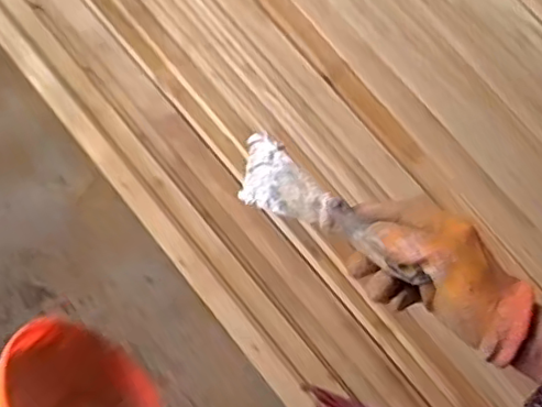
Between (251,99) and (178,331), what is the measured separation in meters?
0.529

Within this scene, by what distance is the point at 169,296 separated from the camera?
1.456 meters

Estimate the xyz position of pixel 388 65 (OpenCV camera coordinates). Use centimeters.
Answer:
(22.9, -26.8, 128.3)

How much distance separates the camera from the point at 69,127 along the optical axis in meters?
1.532

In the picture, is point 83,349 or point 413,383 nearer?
point 83,349

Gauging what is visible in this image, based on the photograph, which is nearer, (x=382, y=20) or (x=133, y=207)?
(x=382, y=20)

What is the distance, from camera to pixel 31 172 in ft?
4.994

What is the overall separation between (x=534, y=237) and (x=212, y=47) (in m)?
0.784

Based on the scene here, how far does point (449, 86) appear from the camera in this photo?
1175 millimetres

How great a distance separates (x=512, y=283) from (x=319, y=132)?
892 mm

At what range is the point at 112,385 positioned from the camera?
70.3 centimetres

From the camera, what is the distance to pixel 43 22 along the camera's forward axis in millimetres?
1585

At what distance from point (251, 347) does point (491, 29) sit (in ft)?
2.582

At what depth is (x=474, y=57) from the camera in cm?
108.5

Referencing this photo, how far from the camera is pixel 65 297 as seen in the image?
1426 millimetres

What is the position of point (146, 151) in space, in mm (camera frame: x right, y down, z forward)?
(-284, -119, 1502)

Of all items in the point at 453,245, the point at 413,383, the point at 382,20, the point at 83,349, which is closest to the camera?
the point at 453,245

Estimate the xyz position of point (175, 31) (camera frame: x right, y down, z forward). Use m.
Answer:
(-0.221, -0.397, 1.517)

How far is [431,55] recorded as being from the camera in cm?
116.3

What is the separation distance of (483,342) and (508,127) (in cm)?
69.4

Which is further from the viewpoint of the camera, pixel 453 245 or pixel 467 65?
pixel 467 65

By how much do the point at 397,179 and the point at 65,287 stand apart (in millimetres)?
754

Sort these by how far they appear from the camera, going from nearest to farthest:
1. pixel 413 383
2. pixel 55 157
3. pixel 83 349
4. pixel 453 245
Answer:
pixel 453 245 < pixel 83 349 < pixel 413 383 < pixel 55 157
